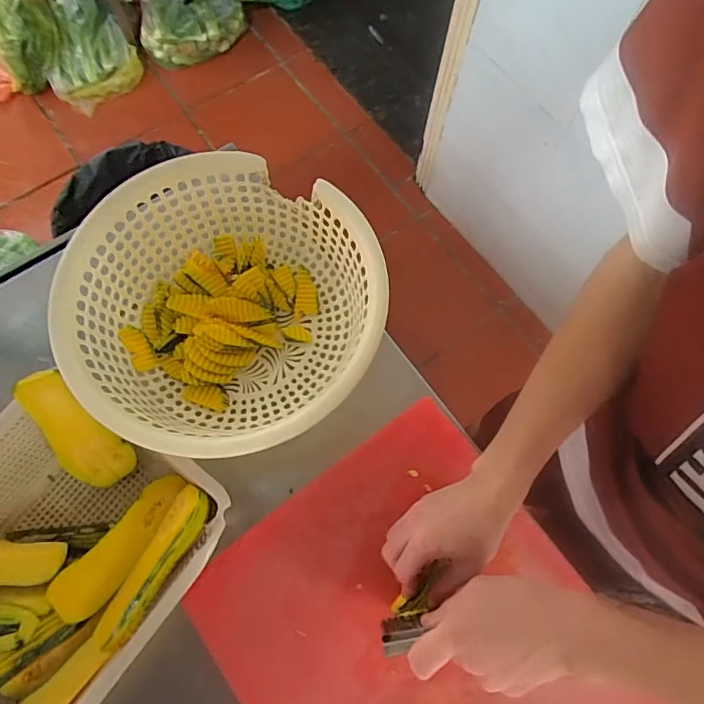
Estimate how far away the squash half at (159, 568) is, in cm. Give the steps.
Endpoints: (203, 491), (103, 651)
Real span ≈ 18.5 cm
Apparent span = √((203 − 103)² + (651 − 491)²) = 189 px
Focal length ≈ 480 px
Depth = focal length × real span / apparent span = 480 × 18.5 / 189 = 47.0 cm
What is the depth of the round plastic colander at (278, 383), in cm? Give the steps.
Endpoints: (47, 307), (388, 307)
Real span ≈ 39.4 cm
Apparent span = 388 − 47 = 341 px
Depth = focal length × real span / apparent span = 480 × 39.4 / 341 = 55.5 cm
